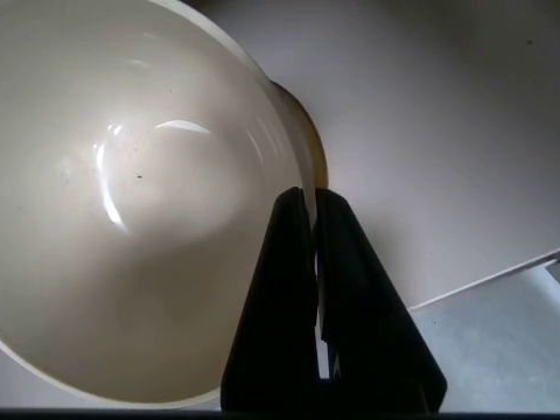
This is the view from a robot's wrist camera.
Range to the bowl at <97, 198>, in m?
0.176 m
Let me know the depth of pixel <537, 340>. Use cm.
46.6 cm
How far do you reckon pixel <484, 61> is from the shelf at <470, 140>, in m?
0.039 m
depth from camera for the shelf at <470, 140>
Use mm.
174 mm
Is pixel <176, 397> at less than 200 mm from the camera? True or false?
true
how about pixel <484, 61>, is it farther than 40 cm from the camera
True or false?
false
